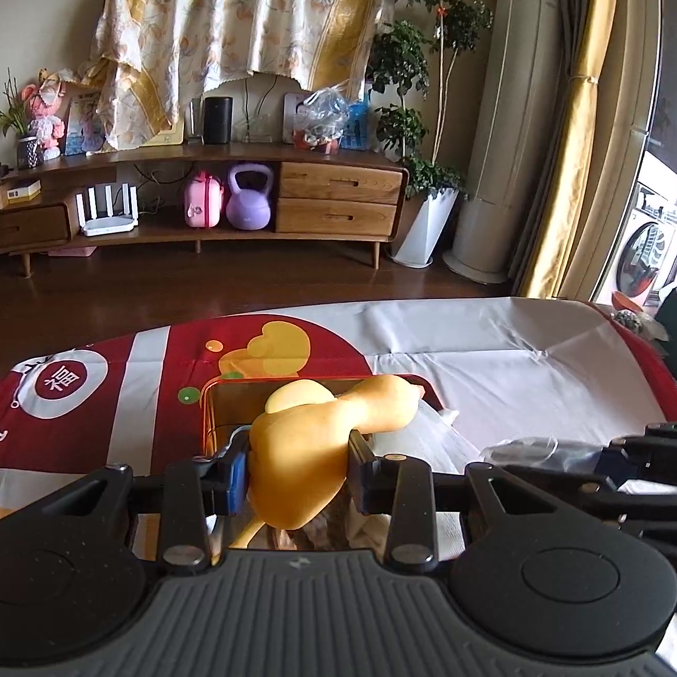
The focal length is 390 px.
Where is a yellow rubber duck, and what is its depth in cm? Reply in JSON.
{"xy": [297, 461], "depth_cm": 12.5}
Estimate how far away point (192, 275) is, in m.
1.502
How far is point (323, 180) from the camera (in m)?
1.391
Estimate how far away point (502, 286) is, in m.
1.669
